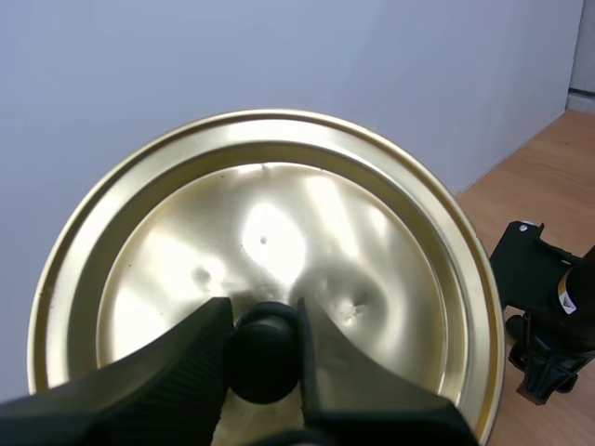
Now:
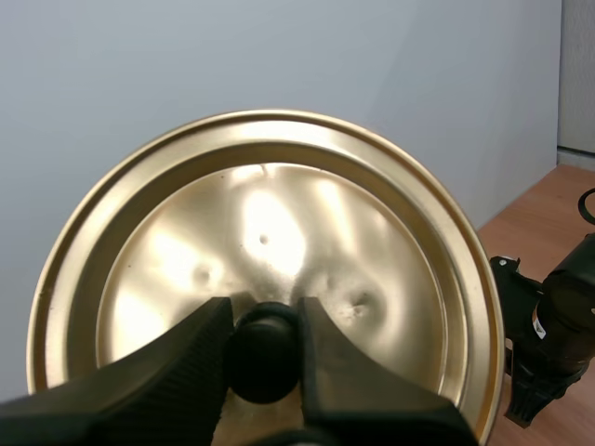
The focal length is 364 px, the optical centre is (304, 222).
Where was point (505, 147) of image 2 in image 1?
[514, 89]
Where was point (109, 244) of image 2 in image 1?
moved
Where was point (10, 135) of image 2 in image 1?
out of view
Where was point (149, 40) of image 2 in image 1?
out of view
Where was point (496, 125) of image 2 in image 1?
[508, 63]
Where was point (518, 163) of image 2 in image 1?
[526, 108]
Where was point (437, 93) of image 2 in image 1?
[446, 21]
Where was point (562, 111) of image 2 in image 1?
[579, 48]
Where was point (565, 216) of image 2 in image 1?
[574, 166]
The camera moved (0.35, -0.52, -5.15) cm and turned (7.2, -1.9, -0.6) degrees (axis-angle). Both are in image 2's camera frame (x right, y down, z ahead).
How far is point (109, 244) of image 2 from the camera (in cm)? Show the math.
Same point in image 1: it moved, so can't triangulate
Estimated depth ≈ 14.4 cm
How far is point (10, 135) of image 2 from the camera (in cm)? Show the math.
Same point in image 1: out of view, so can't triangulate
Estimated depth ≈ 29.8 cm
